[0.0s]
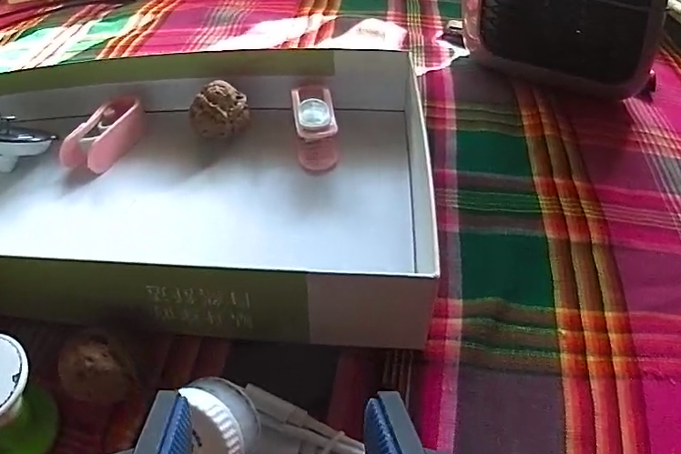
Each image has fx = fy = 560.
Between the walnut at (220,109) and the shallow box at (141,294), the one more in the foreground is the shallow box.
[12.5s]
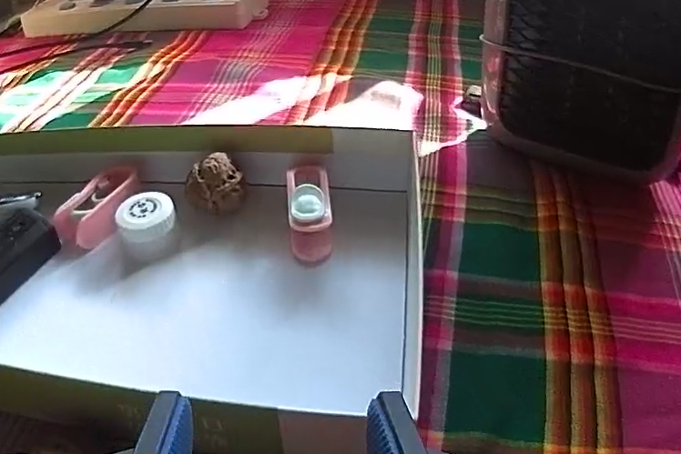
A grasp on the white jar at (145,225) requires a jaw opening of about 2.6 cm.
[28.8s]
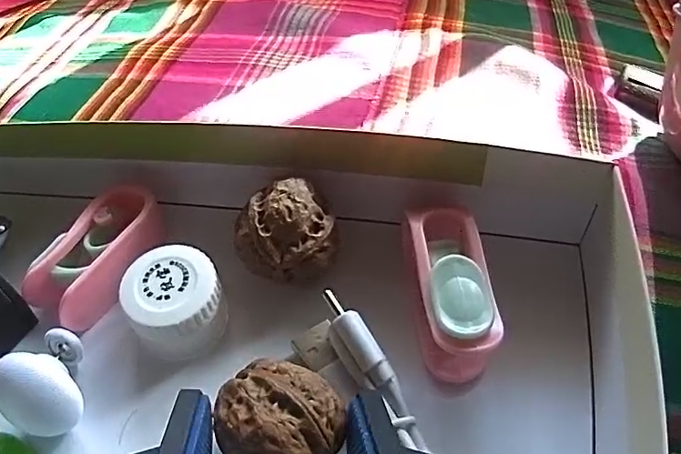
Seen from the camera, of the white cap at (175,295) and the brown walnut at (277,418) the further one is the white cap.
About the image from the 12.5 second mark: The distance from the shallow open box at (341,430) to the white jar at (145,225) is 12.9 cm.
